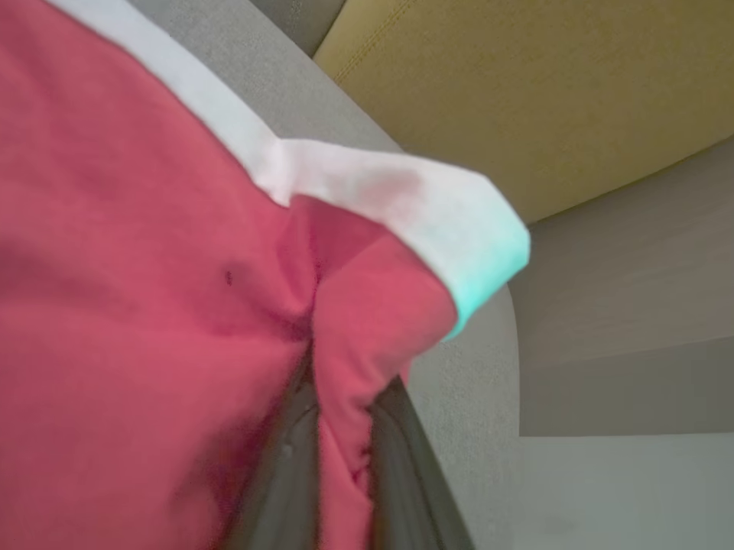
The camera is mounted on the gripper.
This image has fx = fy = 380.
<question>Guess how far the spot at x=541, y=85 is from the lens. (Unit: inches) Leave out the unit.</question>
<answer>13.2</answer>
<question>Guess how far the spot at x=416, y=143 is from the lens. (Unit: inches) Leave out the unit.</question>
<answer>15.9</answer>
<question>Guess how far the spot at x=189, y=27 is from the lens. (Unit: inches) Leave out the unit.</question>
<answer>8.3</answer>
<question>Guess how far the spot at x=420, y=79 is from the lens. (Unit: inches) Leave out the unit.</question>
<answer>14.0</answer>
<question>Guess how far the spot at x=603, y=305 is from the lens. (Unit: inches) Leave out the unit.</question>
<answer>15.1</answer>
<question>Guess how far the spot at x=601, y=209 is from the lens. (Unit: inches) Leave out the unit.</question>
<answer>17.2</answer>
